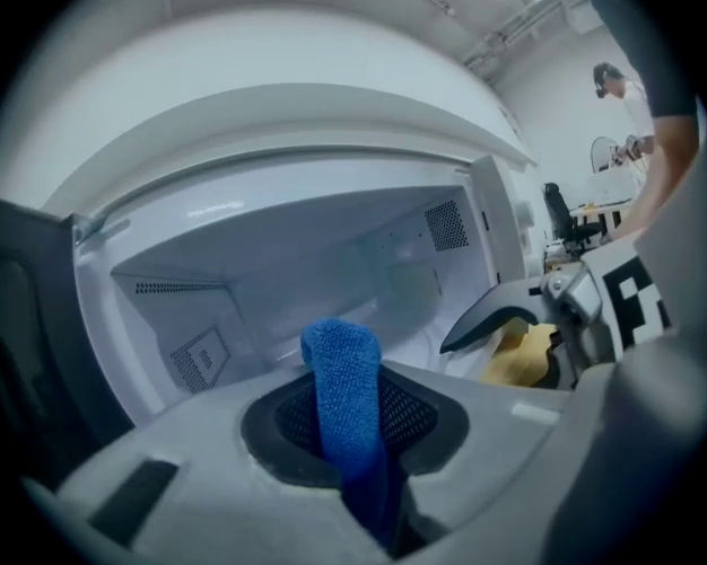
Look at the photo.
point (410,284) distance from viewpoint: 28.5 cm
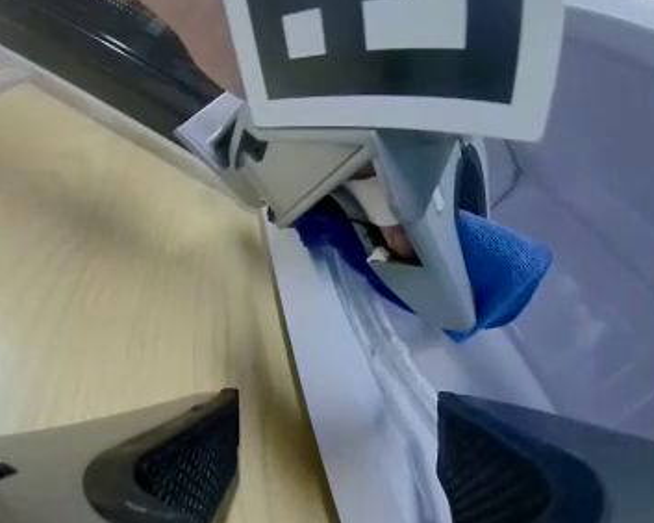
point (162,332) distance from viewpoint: 11.3 cm
